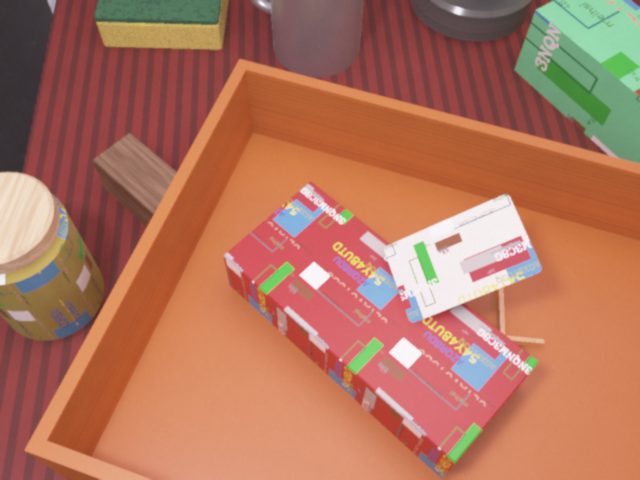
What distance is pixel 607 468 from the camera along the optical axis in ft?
1.418

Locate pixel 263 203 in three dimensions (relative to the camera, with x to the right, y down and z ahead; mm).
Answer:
(-43, -28, 530)

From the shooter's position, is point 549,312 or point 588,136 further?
point 588,136

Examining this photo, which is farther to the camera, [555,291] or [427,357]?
[555,291]

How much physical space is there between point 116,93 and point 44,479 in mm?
317

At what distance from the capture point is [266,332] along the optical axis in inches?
18.73

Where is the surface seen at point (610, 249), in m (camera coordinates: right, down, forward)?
(0.216, 0.007, 0.513)

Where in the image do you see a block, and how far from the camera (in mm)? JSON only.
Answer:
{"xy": [134, 176], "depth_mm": 496}

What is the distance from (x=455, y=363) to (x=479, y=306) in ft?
0.266

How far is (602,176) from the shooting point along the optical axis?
1.551 feet

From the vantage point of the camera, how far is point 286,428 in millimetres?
443

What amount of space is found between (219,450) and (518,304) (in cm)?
22.9

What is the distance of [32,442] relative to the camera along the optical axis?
0.365m

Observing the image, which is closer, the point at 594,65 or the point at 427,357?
the point at 427,357

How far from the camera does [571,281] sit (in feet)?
1.636

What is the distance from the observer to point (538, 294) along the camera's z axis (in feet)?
1.618

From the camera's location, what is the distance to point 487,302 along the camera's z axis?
48.9cm

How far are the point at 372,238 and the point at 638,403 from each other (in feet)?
0.675
